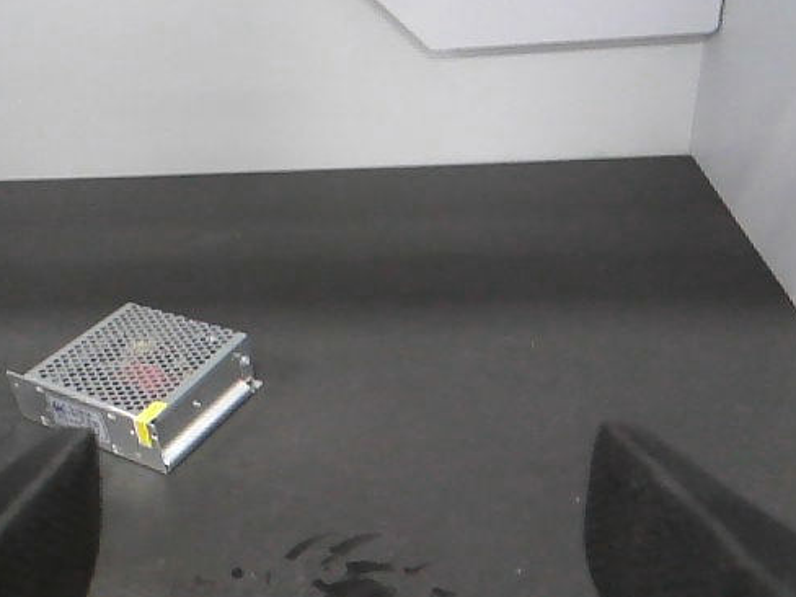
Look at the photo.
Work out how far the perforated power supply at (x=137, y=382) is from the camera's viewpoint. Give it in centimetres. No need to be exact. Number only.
51
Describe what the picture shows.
A silver power supply with a perforated cover and a yellow sticker sits on a dark surface in front of a pale wall, with dark gripper fingers at the lower edges.
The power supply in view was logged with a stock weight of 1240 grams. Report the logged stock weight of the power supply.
1240 grams
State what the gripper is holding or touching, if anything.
Nothing; it is empty.
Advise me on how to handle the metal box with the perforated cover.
Grip it firmly by its solid metal sides, taking care around the thin protruding edges.
